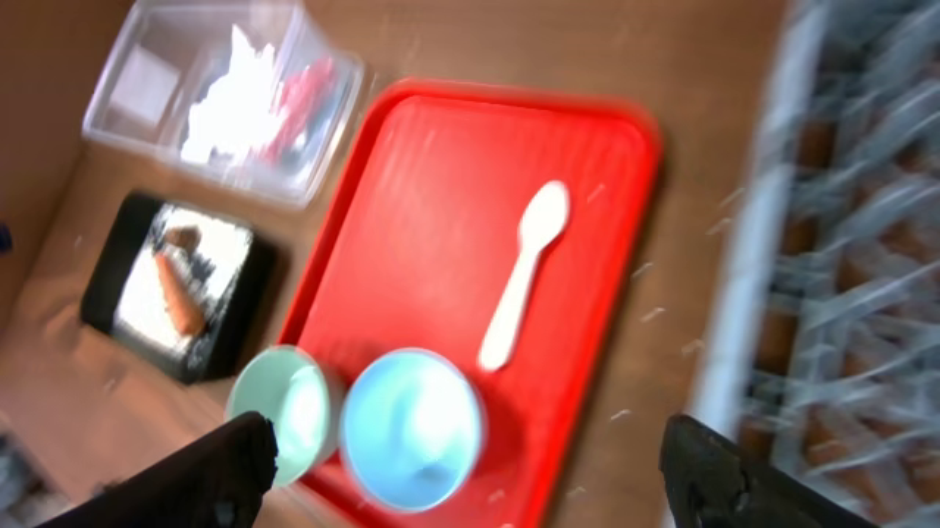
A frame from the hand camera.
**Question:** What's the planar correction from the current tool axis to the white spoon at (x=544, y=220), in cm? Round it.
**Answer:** It's 6 cm right and 6 cm down in the gripper's frame.

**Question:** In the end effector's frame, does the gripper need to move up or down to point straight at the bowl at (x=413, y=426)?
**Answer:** To aim directly at the bowl at (x=413, y=426), the end effector must shift, in its own frame, down.

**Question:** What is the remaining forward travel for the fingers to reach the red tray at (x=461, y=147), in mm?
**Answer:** Roughly 392 mm.

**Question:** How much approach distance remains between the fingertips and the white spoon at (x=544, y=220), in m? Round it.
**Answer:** 0.30 m forward.

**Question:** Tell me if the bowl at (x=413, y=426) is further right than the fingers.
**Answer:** no

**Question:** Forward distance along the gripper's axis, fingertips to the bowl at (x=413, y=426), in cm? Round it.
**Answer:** 24 cm in the pointing direction.

